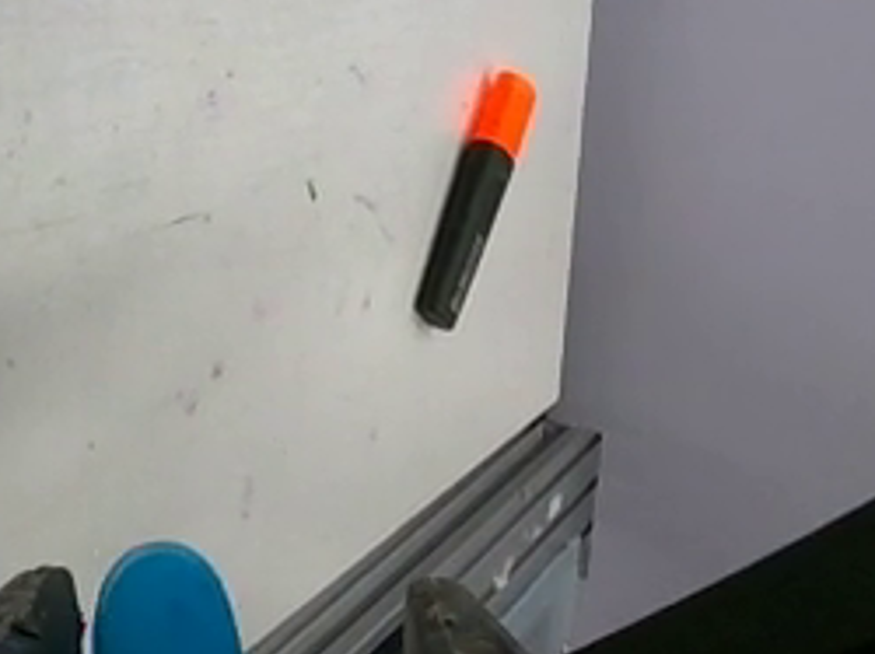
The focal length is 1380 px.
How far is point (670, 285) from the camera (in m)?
0.726
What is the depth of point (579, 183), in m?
0.730
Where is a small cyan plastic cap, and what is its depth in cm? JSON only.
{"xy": [166, 638], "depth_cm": 14.7}
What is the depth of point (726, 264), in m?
0.709
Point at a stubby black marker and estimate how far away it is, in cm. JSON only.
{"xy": [509, 96], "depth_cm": 55.1}
